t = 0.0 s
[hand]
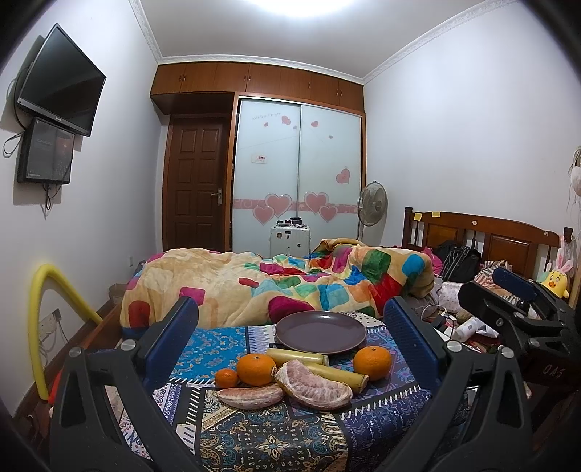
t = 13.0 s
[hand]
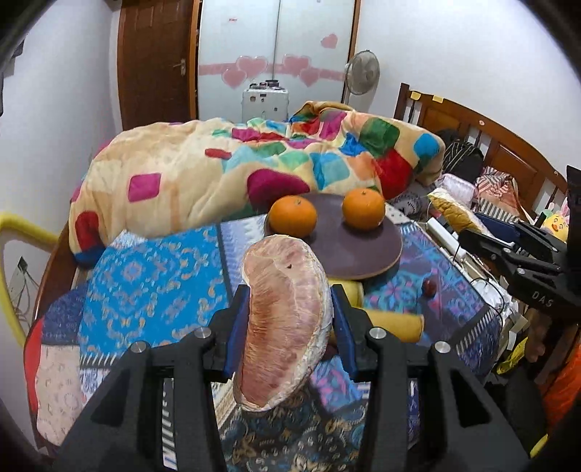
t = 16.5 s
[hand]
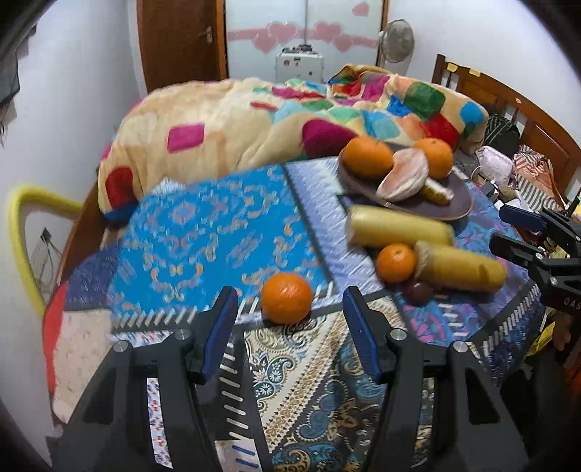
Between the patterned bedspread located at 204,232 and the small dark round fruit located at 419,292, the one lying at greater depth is the patterned bedspread.
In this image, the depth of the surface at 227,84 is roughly 0.74 meters.
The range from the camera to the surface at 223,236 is 0.21 meters.
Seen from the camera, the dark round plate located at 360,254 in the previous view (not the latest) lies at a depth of 0.29 meters.
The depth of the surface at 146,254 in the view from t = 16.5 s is 0.20 meters.
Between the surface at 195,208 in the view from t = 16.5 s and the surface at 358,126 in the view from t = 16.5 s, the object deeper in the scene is the surface at 358,126 in the view from t = 16.5 s.
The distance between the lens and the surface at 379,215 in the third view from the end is 2.03 meters.
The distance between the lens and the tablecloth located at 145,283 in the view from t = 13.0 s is 0.23 meters.
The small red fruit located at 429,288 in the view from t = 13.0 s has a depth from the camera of 0.24 meters.
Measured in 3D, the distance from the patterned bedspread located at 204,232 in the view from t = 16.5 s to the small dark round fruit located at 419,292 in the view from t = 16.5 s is 0.21 meters.
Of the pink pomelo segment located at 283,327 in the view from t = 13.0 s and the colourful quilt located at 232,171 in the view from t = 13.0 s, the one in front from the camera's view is the pink pomelo segment.
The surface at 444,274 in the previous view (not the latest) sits 0.27 meters from the camera.
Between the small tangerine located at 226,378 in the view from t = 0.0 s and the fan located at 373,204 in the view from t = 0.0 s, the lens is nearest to the small tangerine.
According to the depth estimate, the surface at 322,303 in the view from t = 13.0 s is 0.10 meters from the camera.
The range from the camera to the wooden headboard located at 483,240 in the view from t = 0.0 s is 1.05 meters.
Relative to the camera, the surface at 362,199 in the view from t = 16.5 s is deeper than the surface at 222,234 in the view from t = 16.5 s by 0.03 meters.
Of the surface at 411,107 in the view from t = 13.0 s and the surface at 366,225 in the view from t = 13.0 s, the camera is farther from the surface at 411,107 in the view from t = 13.0 s.
